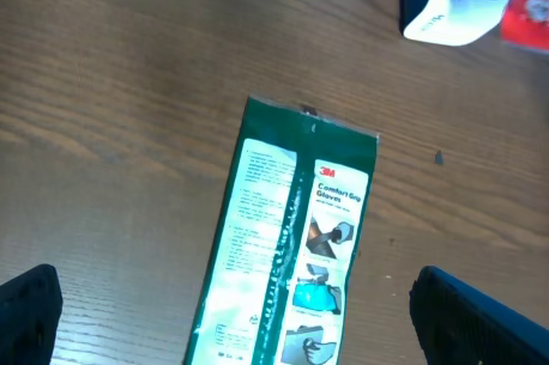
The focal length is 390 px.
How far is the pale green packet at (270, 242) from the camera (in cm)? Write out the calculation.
Physical size: about 13.0 cm
Edge pixels: (218, 230), (352, 262)
Apparent size = sqrt((352 - 218)^2 + (262 - 230)^2) = 138 px
Distance from the camera = focal length * physical size / apparent size = 390 * 13.0 / 138 = 36.7 cm
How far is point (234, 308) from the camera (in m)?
0.335
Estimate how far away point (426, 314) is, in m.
0.089
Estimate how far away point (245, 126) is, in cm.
37.1
